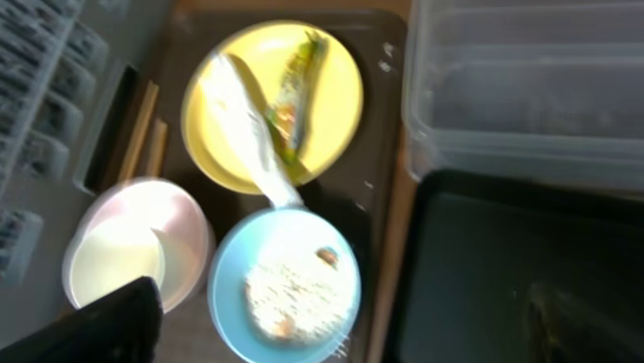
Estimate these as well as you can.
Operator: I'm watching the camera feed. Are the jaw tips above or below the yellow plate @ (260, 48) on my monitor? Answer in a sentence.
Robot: The jaw tips appear below the yellow plate @ (260, 48) in the image.
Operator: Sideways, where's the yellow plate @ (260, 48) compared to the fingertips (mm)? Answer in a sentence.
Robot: The left/right gap between the gripper fingers and the yellow plate @ (260, 48) measures 86 mm left.
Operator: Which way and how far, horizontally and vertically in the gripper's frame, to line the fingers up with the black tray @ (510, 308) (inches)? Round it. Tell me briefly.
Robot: You'd move 5 in right and 6 in down.
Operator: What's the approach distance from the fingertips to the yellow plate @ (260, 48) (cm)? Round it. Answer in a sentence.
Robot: Along where the gripper points, the separation between its tips and the yellow plate @ (260, 48) is 37 cm.
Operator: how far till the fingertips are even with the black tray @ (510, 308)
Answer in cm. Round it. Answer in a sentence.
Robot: The approach-axis offset between the TCP and the black tray @ (510, 308) is 16 cm.
